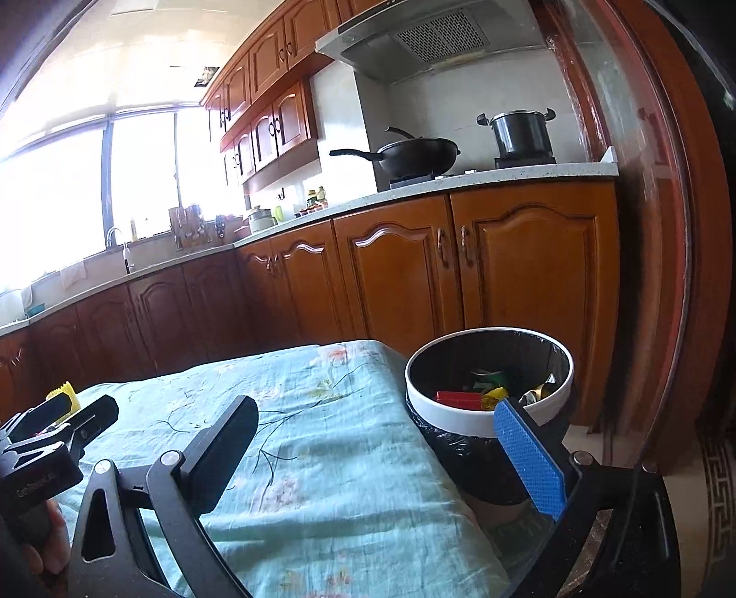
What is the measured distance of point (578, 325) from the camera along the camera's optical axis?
24.08 inches

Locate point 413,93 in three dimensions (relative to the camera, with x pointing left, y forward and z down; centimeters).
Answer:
(-20.7, 112.0, -114.6)

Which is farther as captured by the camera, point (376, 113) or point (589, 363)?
point (376, 113)

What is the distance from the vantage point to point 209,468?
0.068 metres

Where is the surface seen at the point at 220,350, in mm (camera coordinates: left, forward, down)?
(905, 1507, 202)

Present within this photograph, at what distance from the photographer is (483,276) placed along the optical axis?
0.741 m

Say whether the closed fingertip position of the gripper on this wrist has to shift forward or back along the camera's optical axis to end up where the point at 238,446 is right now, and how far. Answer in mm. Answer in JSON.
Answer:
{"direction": "back", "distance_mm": 42}

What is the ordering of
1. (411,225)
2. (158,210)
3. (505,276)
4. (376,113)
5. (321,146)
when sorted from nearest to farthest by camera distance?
1. (505,276)
2. (411,225)
3. (376,113)
4. (321,146)
5. (158,210)

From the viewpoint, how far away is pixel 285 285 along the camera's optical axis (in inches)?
51.45

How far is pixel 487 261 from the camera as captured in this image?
2.359 ft

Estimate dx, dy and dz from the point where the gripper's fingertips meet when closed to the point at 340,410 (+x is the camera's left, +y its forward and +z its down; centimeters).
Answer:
(3.9, 18.6, 7.2)

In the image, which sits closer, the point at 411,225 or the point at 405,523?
the point at 405,523

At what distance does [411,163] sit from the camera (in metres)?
0.921

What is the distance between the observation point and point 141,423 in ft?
1.042

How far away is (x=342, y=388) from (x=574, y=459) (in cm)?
31.9

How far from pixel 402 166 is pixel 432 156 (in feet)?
0.394

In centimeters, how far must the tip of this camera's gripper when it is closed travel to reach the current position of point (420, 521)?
11.2

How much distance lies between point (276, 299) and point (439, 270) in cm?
90.9

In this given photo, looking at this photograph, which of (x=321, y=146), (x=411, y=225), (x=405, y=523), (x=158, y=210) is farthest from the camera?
(x=158, y=210)

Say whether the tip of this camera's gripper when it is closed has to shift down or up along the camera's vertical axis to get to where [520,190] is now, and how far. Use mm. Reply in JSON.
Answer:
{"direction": "up", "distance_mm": 351}

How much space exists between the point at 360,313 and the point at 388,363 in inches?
25.26

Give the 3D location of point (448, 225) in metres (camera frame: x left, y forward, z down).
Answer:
(-0.208, 0.743, -0.254)

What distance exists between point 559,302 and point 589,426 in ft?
1.382

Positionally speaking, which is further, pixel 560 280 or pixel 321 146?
pixel 321 146

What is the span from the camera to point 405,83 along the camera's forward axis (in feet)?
3.668

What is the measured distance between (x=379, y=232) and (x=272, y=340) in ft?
3.274

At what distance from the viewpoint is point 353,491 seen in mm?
197
